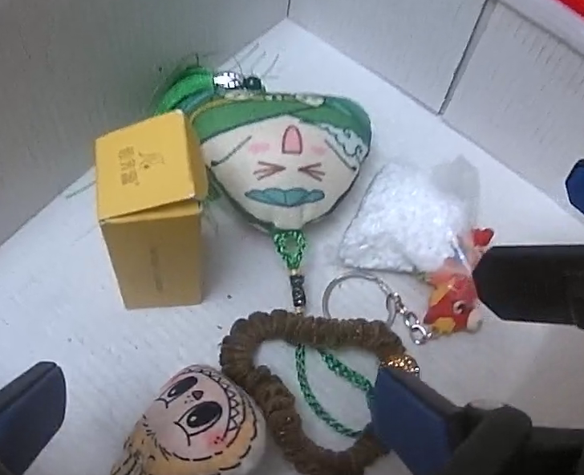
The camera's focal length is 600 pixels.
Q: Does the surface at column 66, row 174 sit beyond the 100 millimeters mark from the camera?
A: Yes.
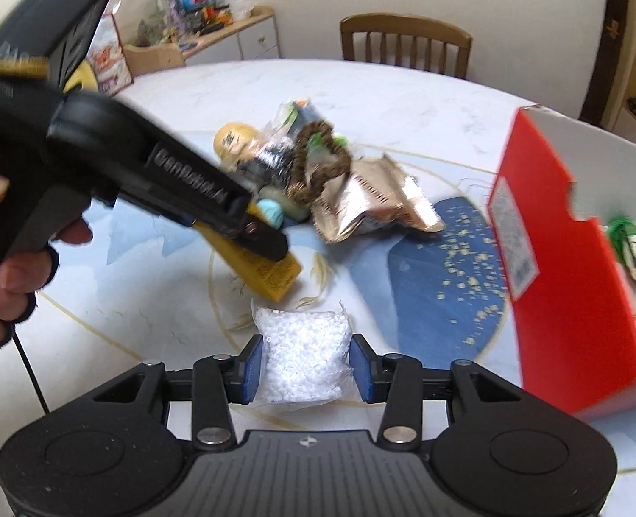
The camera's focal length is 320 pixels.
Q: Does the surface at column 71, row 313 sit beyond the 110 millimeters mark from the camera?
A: Yes.
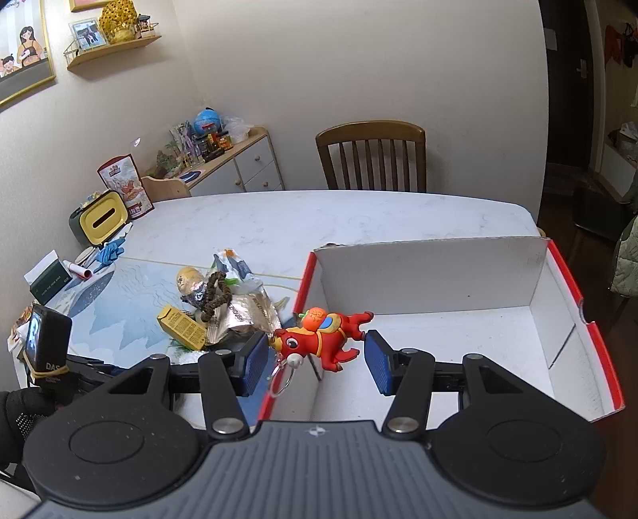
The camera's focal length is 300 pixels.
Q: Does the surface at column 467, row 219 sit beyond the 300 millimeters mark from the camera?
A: Yes.
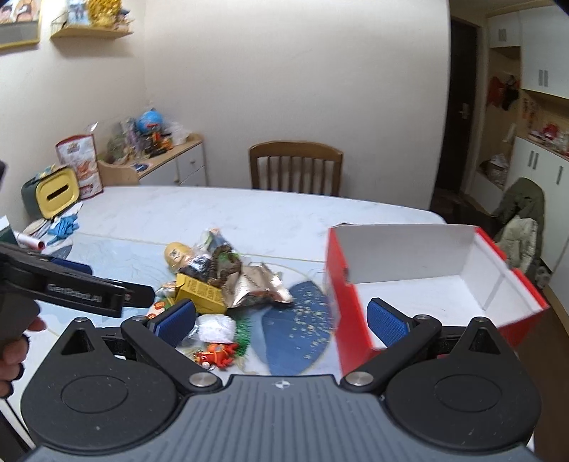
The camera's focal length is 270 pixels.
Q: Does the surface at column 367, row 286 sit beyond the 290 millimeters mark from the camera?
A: Yes.
